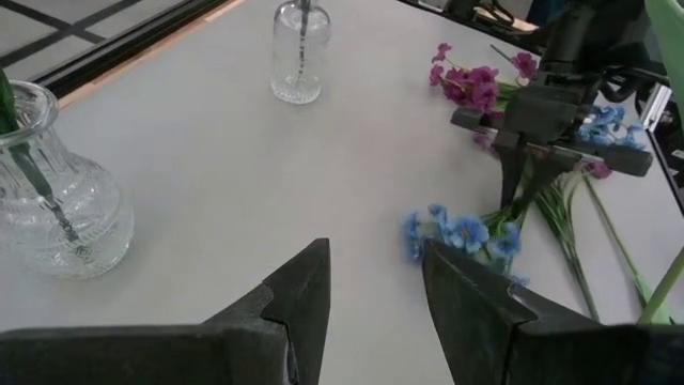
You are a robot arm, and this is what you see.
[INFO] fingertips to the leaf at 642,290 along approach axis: 215mm
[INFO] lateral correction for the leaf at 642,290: Right
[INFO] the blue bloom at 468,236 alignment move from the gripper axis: Right 104mm; down 91mm
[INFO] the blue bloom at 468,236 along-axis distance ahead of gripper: 194mm
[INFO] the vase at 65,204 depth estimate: 199mm
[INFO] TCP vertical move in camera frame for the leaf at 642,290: Down
